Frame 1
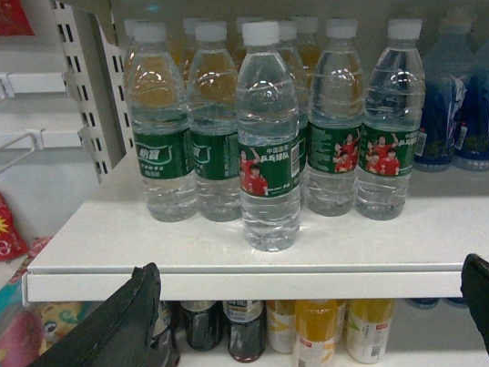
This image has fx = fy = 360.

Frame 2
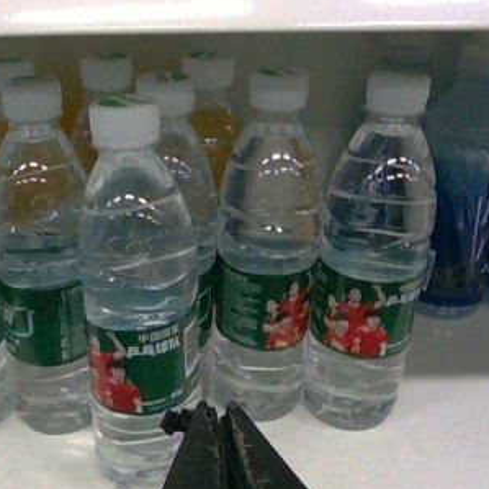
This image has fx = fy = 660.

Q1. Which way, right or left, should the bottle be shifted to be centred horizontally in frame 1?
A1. left

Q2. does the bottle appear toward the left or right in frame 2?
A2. right

